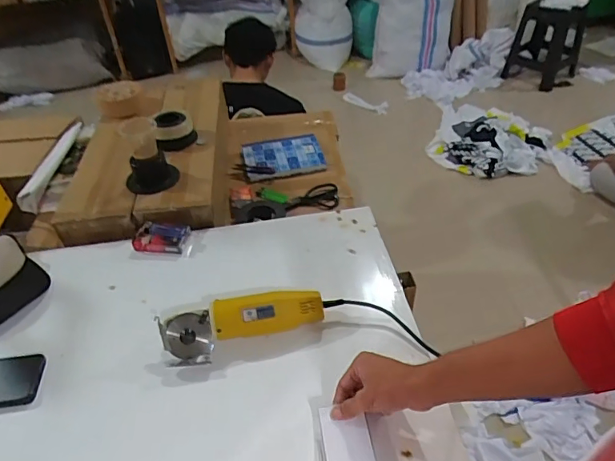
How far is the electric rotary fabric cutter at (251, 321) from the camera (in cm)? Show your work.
Edge pixels: (163, 346), (321, 297)
Real size across the view ≈ 25.8 cm
Size in pixels = √((321 - 163)² + (346 - 297)²) = 165 px
Focal length ≈ 470 px
Depth = focal length × real size / size in pixels = 470 × 25.8 / 165 = 73.5 cm
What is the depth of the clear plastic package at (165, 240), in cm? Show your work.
Edge pixels: (132, 240), (191, 244)
Real size across the view ≈ 11.5 cm
Size in pixels = √((191 - 132)² + (244 - 240)²) = 59 px
Depth = focal length × real size / size in pixels = 470 × 11.5 / 59 = 91.6 cm
